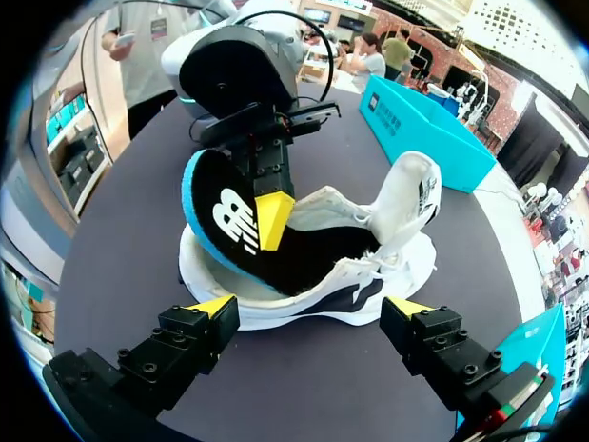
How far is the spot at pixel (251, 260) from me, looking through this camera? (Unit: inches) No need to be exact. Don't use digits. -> Five inches
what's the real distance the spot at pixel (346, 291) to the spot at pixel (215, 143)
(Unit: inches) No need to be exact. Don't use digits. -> Seven inches
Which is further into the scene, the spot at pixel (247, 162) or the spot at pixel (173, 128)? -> The spot at pixel (173, 128)
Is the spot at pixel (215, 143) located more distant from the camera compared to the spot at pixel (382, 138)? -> No
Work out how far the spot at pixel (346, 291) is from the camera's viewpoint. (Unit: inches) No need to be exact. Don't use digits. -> Six inches
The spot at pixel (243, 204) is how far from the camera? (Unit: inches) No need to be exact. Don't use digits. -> Five inches
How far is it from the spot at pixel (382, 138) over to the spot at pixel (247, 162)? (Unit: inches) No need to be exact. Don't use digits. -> Seventeen inches
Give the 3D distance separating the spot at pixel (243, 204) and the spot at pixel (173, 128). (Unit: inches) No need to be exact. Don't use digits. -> Seventeen inches
